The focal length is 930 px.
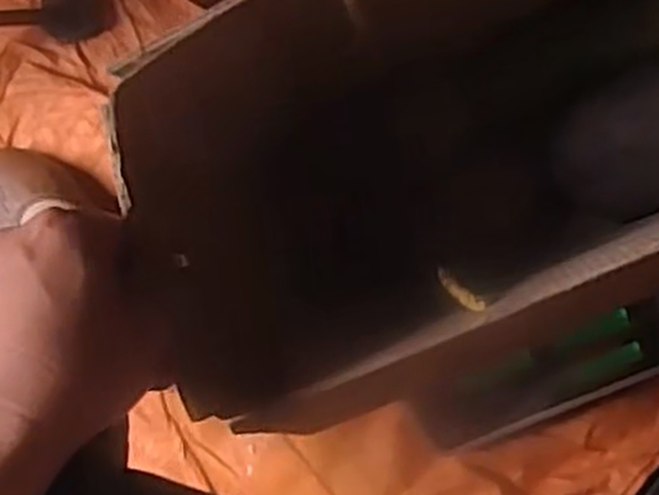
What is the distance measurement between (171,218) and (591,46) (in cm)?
27.3

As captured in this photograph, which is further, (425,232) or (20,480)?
(425,232)

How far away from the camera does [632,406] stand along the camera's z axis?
68.3cm

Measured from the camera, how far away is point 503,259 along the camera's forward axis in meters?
0.576

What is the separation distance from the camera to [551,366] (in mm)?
646

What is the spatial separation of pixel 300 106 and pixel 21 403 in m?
0.312

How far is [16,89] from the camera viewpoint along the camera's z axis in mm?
780

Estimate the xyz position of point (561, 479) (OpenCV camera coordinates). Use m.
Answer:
(0.171, 0.170, 0.686)

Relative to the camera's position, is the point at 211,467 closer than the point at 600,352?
No

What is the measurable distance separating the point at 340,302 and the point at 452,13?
19.1cm

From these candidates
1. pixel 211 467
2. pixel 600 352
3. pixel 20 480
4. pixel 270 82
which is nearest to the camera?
pixel 20 480

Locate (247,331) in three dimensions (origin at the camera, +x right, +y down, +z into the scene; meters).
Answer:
(-0.049, 0.050, 0.555)

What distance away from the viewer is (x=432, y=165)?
22.70 inches

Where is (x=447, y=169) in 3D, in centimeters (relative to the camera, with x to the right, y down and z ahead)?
(7.4, -4.9, 57.6)

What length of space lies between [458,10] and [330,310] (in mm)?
201

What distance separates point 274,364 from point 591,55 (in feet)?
0.878

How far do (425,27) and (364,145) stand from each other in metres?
0.082

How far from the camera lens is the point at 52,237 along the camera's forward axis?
12.87 inches

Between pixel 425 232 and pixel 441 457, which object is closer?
pixel 425 232

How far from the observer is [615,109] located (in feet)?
1.681

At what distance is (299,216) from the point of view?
568mm

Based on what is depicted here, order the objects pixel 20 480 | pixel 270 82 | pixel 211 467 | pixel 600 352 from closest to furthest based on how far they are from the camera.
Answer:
pixel 20 480
pixel 270 82
pixel 600 352
pixel 211 467

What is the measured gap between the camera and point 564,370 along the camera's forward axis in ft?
2.129
